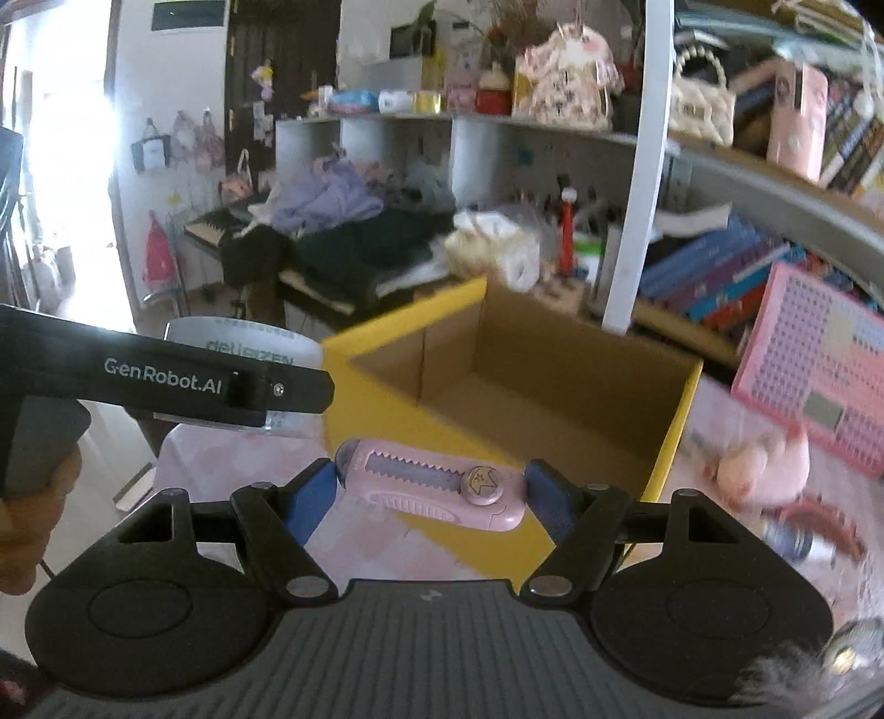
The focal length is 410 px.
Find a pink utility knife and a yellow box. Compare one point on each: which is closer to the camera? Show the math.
Pink utility knife: pixel (458, 490), depth ≈ 12.5 cm
Yellow box: pixel (474, 370), depth ≈ 48.5 cm
Depths: 12.5 < 48.5
Answer: pink utility knife
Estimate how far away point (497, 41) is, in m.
0.712
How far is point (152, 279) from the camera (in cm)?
202.1
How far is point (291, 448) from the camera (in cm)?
36.3
